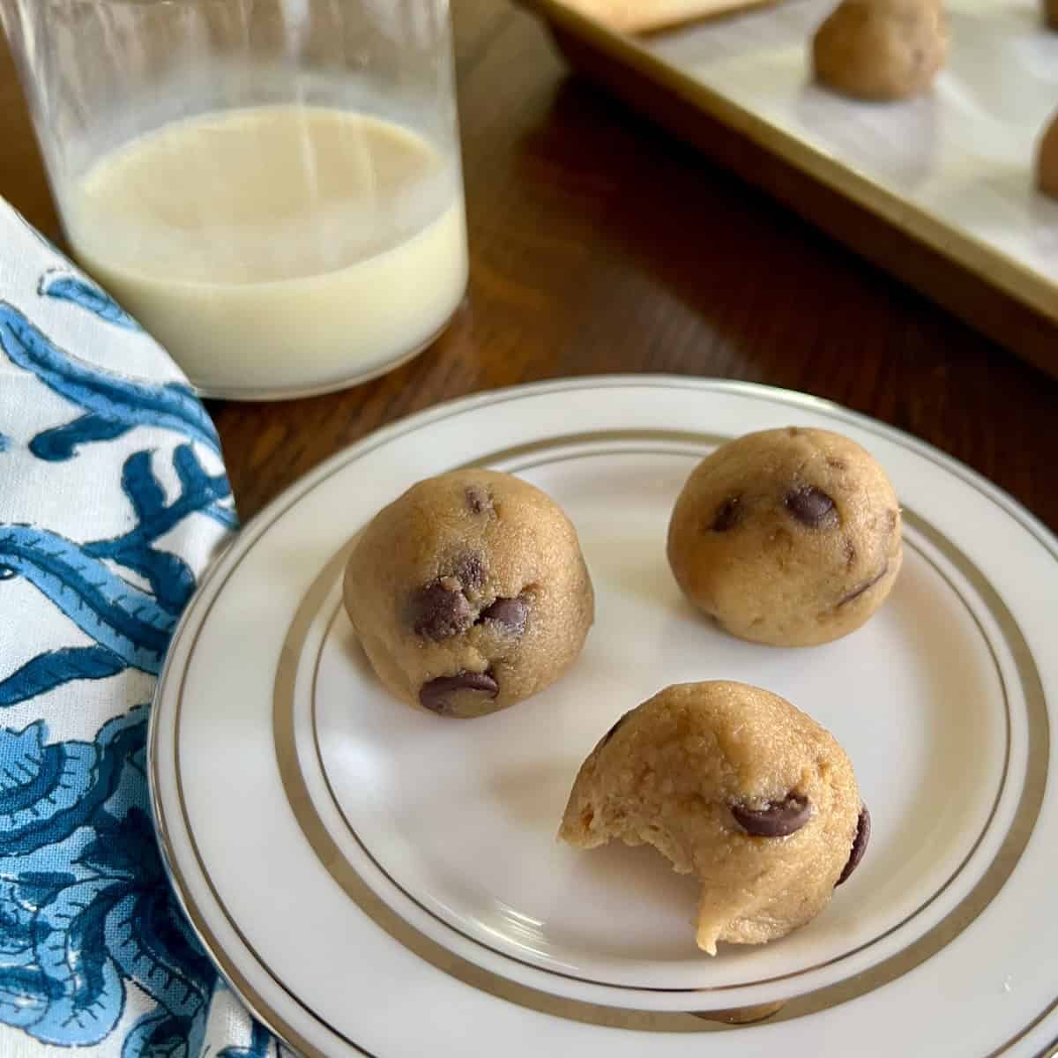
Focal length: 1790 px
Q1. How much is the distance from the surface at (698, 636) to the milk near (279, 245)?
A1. 10.8 cm

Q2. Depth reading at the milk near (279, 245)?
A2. 32.9 cm

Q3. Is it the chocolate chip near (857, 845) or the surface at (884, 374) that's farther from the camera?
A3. The surface at (884, 374)

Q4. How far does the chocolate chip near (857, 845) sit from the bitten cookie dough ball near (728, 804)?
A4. 2.3 cm

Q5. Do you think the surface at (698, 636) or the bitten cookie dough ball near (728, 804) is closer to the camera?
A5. The bitten cookie dough ball near (728, 804)

